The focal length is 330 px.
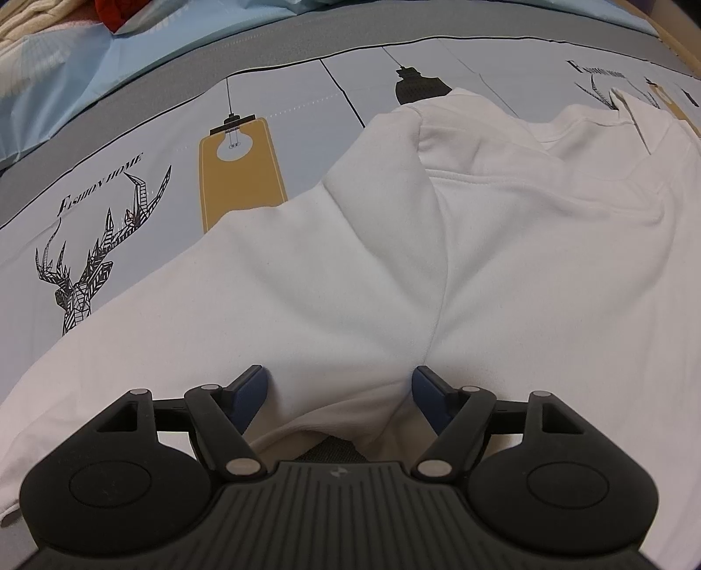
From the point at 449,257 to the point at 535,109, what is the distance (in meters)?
0.203

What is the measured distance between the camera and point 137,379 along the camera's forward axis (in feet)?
0.522

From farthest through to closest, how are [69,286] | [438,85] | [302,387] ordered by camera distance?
1. [438,85]
2. [69,286]
3. [302,387]

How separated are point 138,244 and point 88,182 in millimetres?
144

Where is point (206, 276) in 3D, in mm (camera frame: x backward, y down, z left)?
(-173, -9, 76)

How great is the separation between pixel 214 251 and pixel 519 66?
353 mm

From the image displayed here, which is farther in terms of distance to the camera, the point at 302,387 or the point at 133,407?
the point at 302,387

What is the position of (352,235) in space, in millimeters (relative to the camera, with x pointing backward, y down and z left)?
(-166, -30, -6)

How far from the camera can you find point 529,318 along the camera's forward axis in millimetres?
152

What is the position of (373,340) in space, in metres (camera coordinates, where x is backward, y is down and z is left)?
(-0.150, 0.022, -0.015)

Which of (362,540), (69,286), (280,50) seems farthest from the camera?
(280,50)

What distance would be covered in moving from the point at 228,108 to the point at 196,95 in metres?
0.067

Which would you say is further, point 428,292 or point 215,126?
point 215,126

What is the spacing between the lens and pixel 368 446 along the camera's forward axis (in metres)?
0.143

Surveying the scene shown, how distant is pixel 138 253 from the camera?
0.678ft

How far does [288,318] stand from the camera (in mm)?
158

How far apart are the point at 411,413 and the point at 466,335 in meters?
0.046

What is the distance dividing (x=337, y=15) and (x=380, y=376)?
0.451 metres

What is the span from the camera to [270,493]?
5.2 centimetres

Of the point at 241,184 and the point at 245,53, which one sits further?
the point at 245,53

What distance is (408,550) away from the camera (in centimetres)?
3.9

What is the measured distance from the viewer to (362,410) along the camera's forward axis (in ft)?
0.464

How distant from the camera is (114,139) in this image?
0.900 ft
